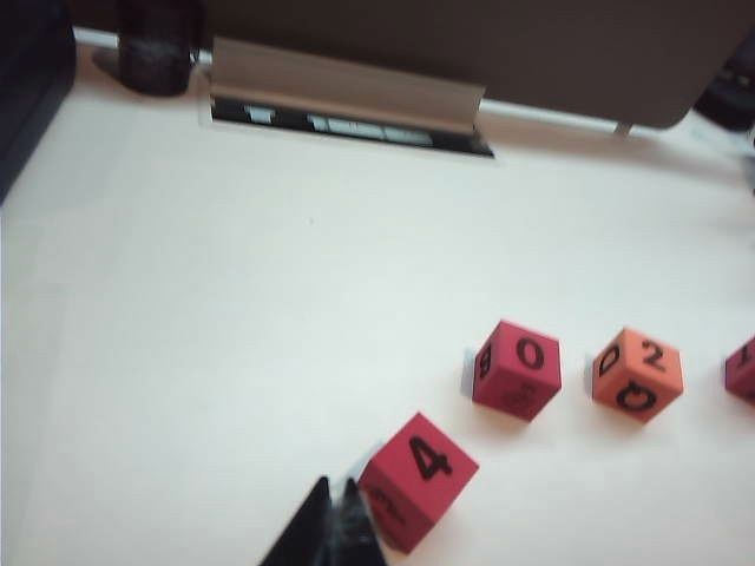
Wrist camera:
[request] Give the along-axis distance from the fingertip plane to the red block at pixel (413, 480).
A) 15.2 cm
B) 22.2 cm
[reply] A
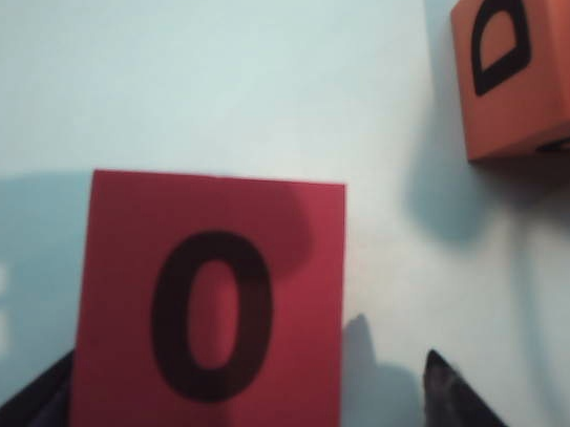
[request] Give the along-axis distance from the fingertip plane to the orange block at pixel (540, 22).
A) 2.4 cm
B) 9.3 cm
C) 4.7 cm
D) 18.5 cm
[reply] C
